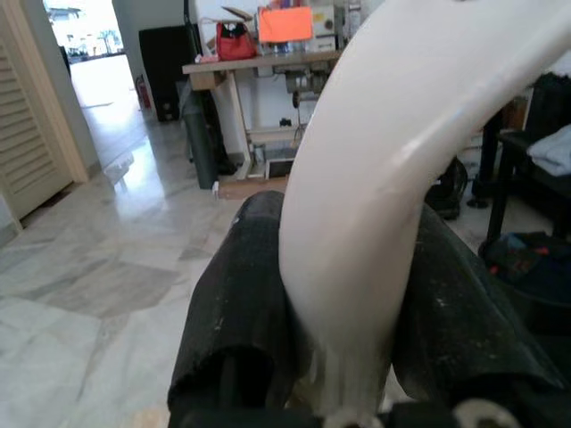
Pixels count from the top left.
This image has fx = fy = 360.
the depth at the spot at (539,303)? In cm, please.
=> It's roughly 82.9 centimeters from the lens.
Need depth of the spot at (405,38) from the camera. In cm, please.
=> 7.1 centimeters, roughly.
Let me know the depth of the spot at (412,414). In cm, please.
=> Roughly 6.8 centimeters from the viewpoint.
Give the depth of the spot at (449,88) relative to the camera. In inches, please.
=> Somewhere near 2.5 inches.
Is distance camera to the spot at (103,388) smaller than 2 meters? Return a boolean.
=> True
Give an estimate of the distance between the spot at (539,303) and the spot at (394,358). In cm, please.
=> Looks like 96.3 centimeters.
